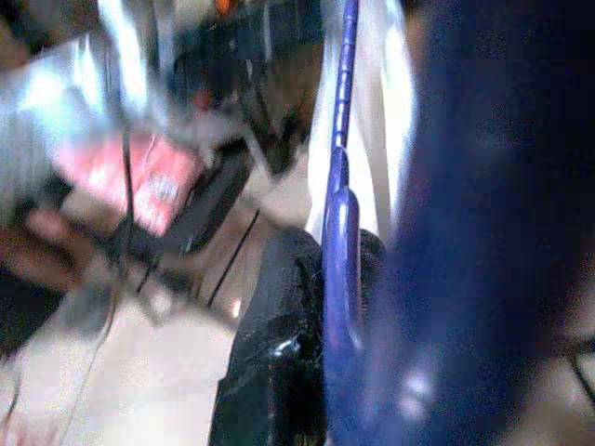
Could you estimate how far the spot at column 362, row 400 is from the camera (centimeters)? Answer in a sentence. It's roughly 6 centimetres from the lens.
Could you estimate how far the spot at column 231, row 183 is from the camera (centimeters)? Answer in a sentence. It's roughly 91 centimetres from the lens.
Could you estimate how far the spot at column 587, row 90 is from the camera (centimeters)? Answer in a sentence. It's roughly 9 centimetres from the lens.
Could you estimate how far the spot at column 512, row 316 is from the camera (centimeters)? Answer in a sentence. It's roughly 6 centimetres from the lens.
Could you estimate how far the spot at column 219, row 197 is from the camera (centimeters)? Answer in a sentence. It's roughly 90 centimetres from the lens.
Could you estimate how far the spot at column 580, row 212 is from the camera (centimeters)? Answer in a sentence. It's roughly 8 centimetres from the lens.
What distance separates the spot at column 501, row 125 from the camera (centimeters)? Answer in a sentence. It's roughly 8 centimetres from the lens.
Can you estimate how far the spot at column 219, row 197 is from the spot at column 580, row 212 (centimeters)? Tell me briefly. Looks like 86 centimetres.
